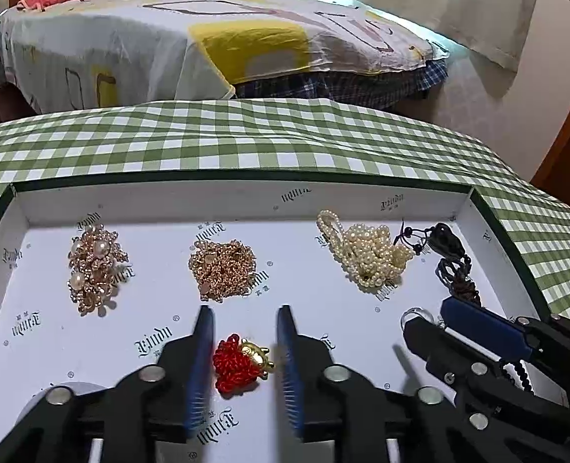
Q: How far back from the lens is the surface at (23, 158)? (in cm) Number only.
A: 19.0
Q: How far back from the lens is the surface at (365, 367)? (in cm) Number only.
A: 13.8
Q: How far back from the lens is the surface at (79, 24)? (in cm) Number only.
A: 40.2
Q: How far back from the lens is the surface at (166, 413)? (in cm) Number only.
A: 5.8
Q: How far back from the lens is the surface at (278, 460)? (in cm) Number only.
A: 10.2
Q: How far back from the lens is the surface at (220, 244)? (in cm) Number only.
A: 17.1
